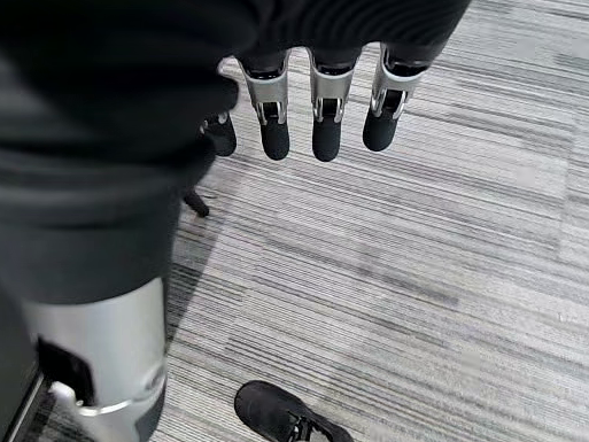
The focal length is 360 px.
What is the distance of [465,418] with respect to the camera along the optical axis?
1.629 ft

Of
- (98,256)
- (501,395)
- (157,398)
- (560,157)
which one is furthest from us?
(560,157)

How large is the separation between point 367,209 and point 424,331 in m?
0.214

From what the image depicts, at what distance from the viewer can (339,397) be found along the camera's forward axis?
0.518m

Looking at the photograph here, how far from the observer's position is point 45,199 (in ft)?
0.172

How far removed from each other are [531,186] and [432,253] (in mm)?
205

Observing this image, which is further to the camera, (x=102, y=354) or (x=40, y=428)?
(x=40, y=428)

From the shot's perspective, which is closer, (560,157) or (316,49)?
(316,49)

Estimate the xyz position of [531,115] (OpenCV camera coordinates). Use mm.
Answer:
(420, -187, 652)

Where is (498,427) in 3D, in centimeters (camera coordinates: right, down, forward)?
(28.5, 28.9, 48.9)

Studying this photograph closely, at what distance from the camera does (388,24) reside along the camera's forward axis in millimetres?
74

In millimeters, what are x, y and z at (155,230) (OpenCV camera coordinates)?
(-24, 2, 64)

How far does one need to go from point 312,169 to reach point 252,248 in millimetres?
178

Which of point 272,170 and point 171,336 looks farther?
point 272,170

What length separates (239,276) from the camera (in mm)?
590

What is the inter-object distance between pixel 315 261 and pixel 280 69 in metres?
0.479

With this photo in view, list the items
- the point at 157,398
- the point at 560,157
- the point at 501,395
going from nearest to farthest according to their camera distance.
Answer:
1. the point at 157,398
2. the point at 501,395
3. the point at 560,157

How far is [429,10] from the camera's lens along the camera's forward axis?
7.2 cm

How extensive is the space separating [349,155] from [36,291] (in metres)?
0.622

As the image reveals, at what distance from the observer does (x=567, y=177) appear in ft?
1.991

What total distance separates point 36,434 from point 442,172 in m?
0.763

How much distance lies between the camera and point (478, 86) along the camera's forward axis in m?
0.681

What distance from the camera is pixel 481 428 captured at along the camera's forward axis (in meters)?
0.491
